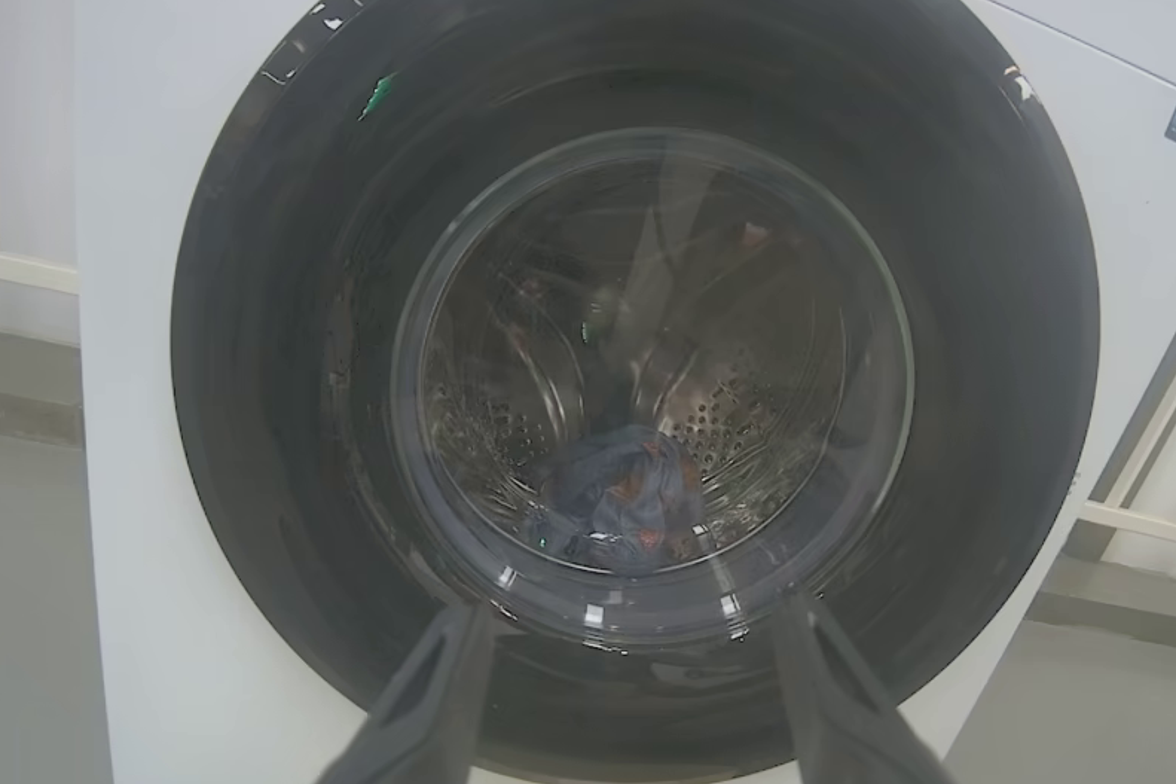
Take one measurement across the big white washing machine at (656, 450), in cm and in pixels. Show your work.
True span ≈ 57.6 cm
Edges: (88, 450), (1109, 450)
Span in pixels = 1109 − 88 = 1021 px
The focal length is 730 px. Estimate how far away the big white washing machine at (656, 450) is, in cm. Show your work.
Depth = focal length × true span / span in pixels = 730 × 57.6 / 1021 = 41.2 cm
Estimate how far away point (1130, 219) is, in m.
0.384
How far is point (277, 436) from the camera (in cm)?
34.9
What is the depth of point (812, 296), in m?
0.409
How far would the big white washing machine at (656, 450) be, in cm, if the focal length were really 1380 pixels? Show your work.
Depth = focal length × true span / span in pixels = 1380 × 57.6 / 1021 = 77.9 cm
